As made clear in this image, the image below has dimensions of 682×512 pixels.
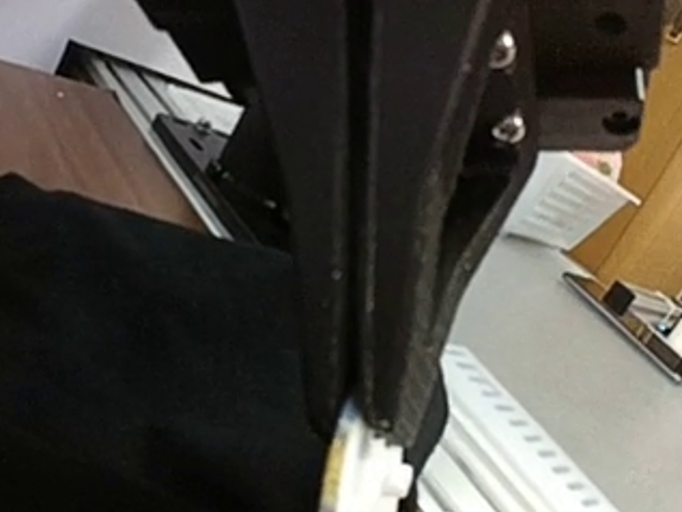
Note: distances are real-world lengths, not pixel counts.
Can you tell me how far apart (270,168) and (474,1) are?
29.0 centimetres

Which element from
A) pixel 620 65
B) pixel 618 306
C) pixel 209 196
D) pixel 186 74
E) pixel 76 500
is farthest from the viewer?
pixel 618 306

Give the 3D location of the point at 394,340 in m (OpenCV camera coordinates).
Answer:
(0.007, 0.012, 0.099)

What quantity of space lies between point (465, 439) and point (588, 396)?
0.540ft

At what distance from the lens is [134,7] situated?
0.52m

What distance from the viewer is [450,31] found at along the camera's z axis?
0.331ft

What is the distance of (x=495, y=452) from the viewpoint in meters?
0.31

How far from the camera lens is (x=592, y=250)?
2.71 metres

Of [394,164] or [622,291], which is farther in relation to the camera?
[622,291]

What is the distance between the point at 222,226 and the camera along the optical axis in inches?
14.80

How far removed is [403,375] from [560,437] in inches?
11.59

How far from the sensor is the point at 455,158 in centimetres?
10.5

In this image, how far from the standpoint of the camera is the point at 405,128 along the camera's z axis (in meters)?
0.10

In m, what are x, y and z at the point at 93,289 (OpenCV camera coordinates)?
(-0.082, 0.011, 0.232)

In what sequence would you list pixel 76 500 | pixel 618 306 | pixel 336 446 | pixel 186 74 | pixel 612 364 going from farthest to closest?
pixel 618 306 → pixel 186 74 → pixel 612 364 → pixel 76 500 → pixel 336 446

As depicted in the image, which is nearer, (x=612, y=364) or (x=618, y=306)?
(x=612, y=364)

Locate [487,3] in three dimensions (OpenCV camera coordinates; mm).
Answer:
(22, -37, 101)

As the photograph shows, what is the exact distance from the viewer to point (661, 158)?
254.3cm

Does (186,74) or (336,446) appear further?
(186,74)

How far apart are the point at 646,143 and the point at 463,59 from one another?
9.144 feet

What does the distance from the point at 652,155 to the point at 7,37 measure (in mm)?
2558

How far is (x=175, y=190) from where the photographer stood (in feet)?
1.28
